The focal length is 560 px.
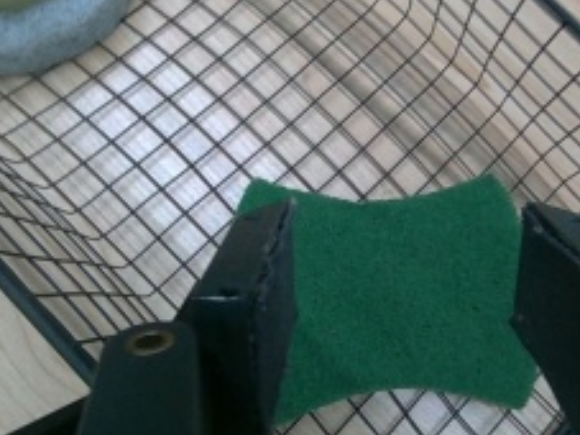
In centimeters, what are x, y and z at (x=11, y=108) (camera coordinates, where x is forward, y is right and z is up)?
(21.4, -10.0, 3.9)

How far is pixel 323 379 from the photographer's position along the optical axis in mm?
175

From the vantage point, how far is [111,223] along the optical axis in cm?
20.2

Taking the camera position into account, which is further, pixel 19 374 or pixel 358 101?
pixel 358 101

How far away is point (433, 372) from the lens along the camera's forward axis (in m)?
0.171

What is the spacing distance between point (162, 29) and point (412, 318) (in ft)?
0.479

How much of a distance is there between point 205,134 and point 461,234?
0.100 metres

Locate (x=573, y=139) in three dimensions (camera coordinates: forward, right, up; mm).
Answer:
(203, 110, 30)

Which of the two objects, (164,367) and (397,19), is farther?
(397,19)

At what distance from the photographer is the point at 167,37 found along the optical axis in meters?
0.222

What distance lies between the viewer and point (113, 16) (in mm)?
215

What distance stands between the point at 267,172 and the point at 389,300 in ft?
0.217

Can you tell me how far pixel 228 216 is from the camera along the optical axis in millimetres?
203

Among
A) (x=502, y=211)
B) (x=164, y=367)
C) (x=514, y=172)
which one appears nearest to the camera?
(x=164, y=367)

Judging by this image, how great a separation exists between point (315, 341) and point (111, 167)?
97 mm

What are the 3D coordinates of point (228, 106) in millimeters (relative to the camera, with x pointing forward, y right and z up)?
(213, -22, 42)

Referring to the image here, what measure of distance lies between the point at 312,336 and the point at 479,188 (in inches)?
2.91

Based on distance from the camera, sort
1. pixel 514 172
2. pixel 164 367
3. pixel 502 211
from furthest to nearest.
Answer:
pixel 514 172 > pixel 502 211 > pixel 164 367

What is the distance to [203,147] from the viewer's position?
21.0 centimetres

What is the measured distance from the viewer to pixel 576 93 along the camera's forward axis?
21.3 centimetres

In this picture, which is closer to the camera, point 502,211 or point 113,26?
point 502,211

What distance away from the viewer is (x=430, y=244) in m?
0.179
